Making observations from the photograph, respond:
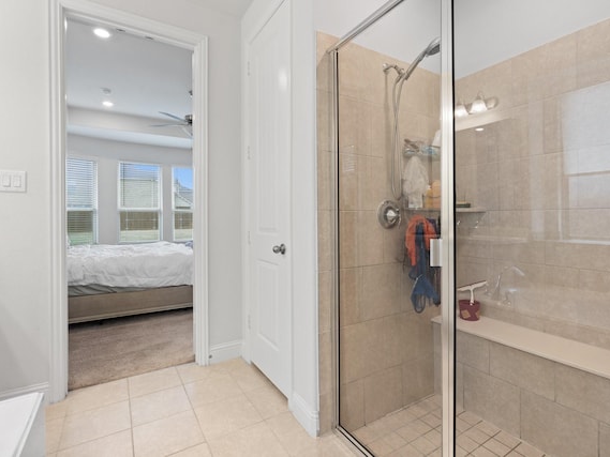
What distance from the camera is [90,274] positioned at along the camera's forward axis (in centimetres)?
335

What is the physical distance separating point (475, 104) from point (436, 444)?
57.0 inches

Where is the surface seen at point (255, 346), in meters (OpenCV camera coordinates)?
(-0.35, 0.84, 2.35)

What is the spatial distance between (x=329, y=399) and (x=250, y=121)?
1.90 m

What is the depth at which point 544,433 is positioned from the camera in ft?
4.89

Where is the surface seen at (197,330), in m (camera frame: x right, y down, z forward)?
(-0.80, 0.76, 2.44)

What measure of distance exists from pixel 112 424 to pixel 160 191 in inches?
216

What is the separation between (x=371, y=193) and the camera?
1.63 metres

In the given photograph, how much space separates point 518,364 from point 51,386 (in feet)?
8.45

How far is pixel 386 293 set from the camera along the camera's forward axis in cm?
160

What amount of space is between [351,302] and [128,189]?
5.95 metres

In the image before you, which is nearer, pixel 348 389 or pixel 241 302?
pixel 348 389

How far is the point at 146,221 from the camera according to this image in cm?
645

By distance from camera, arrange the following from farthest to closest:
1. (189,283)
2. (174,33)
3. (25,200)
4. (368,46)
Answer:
(189,283), (174,33), (25,200), (368,46)

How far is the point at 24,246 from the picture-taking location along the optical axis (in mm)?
1906

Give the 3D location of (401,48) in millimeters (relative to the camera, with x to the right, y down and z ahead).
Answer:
(436, -813, 1479)

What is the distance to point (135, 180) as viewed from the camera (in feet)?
20.8

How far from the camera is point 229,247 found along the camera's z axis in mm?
2542

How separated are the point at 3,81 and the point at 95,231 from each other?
15.3 feet

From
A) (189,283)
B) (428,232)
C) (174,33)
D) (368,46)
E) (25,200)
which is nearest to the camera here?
(428,232)

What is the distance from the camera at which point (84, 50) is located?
3.32 metres

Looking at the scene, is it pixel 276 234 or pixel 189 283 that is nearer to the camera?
pixel 276 234

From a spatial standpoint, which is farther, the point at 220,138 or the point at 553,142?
the point at 220,138
